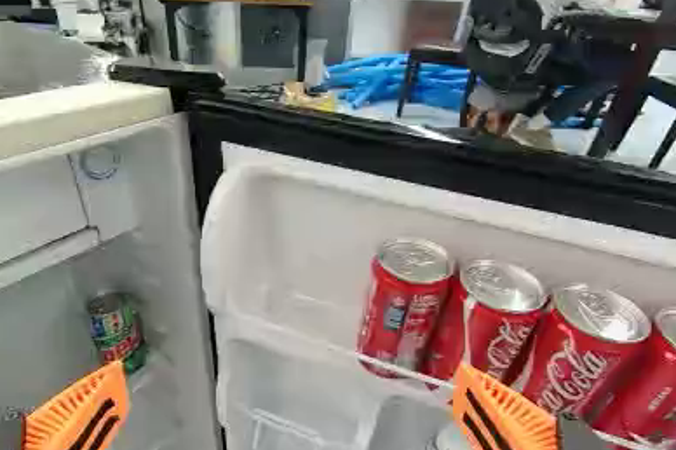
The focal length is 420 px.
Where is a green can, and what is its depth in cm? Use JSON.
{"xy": [115, 318], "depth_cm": 52.7}
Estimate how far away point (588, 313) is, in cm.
25.6
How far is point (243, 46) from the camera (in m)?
3.160
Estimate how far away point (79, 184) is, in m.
0.396
